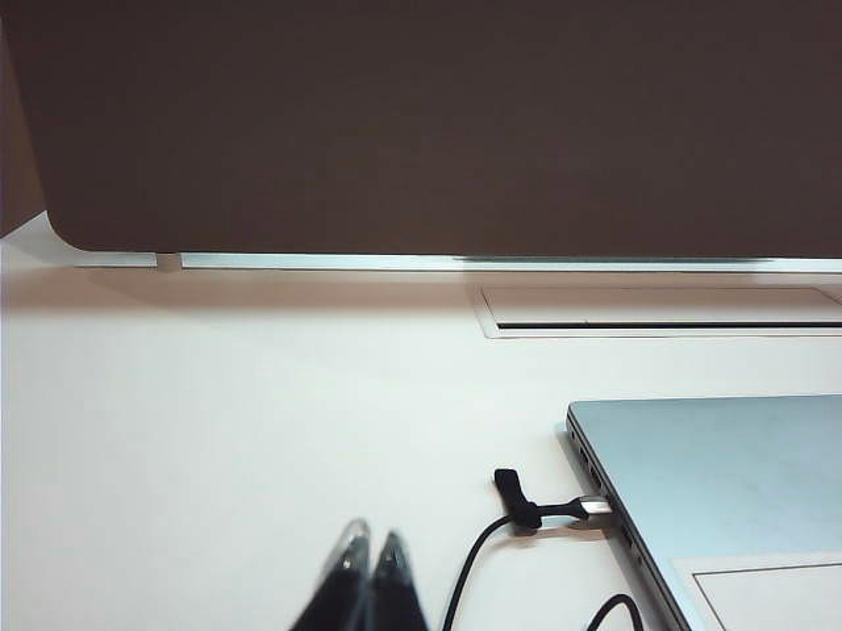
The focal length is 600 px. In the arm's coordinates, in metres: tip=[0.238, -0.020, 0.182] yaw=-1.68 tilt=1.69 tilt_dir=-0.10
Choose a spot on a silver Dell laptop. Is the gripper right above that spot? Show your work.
Silver Dell laptop: at (724, 487)
Going straight down, the gripper lands: below the picture
Error right in the picture ≈ 0.171 m
Error up in the picture ≈ 0.196 m
Picture right, in the arm's axes = (cos(yaw), sin(yaw)) = (cos(-1.68), sin(-1.68)) = (-0.109, -0.994)
Picture up, in the arm's axes = (-sin(yaw), cos(yaw)) = (0.994, -0.109)
Move = error right × picture right + error up × picture up = 0.171 × (-0.109, -0.994) + 0.196 × (0.994, -0.109) = (0.176, -0.191) m
Goal = tip + move = (0.238, -0.020) + (0.176, -0.191) = (0.414, -0.211) m
Distance to move = √(0.176² + (-0.191)²) = 0.260 m
Lined up (within 0.02 m)? 0.260 ≥ 0.02, so no
